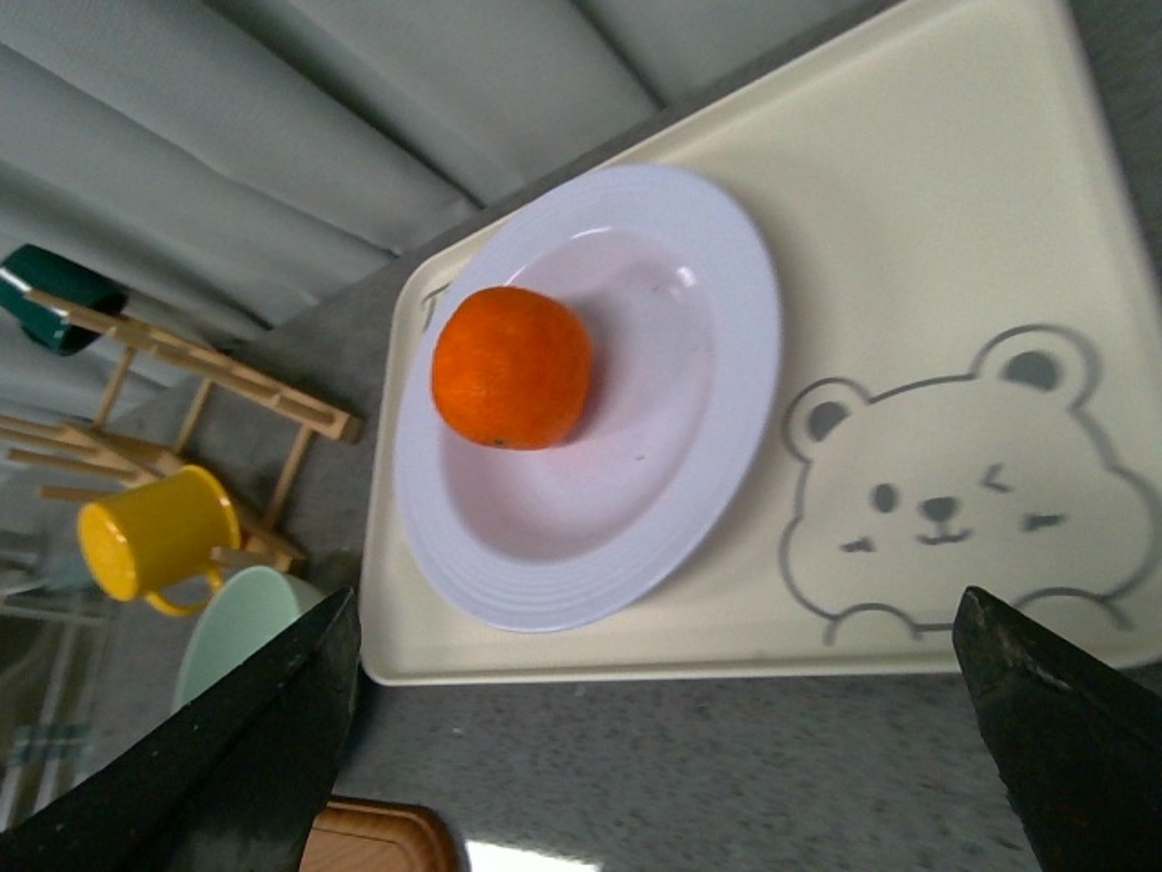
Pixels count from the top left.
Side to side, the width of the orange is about 70 mm.
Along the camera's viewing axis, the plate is 340 mm out.
